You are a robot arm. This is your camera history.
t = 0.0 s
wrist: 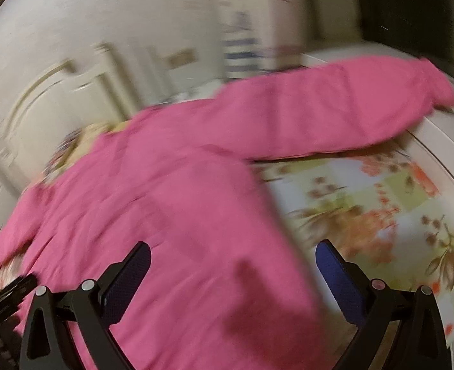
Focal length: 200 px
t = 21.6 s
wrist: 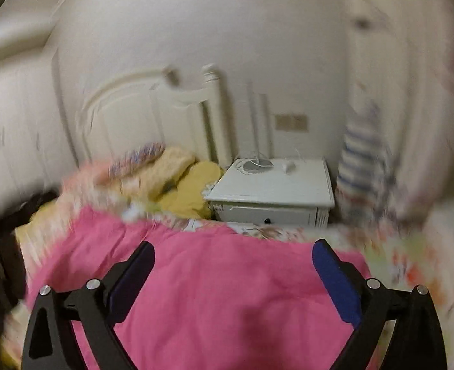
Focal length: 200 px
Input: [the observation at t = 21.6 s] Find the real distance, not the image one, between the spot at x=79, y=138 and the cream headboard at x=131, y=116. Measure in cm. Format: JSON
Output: {"answer_cm": 87.8}
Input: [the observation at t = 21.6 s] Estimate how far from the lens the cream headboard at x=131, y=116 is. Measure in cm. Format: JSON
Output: {"answer_cm": 123.3}
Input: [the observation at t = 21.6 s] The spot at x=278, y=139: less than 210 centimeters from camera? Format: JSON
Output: {"answer": true}
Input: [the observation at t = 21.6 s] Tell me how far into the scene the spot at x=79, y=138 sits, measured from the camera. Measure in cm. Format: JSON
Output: {"answer_cm": 155.9}
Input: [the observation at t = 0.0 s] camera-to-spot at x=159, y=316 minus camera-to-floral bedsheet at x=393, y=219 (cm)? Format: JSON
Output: {"answer_cm": -2.4}
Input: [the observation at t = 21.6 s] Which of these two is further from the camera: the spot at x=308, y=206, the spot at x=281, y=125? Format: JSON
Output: {"answer": "spot at x=281, y=125"}
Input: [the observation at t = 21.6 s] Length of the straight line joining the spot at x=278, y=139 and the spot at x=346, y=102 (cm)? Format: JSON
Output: {"answer_cm": 42.5}
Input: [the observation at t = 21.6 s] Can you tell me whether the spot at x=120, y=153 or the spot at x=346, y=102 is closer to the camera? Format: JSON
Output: {"answer": "spot at x=346, y=102"}
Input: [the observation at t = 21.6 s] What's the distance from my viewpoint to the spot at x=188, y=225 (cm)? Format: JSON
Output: {"answer_cm": 46.0}
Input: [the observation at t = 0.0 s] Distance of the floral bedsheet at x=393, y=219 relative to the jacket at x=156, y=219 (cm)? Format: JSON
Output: {"answer_cm": 27.6}
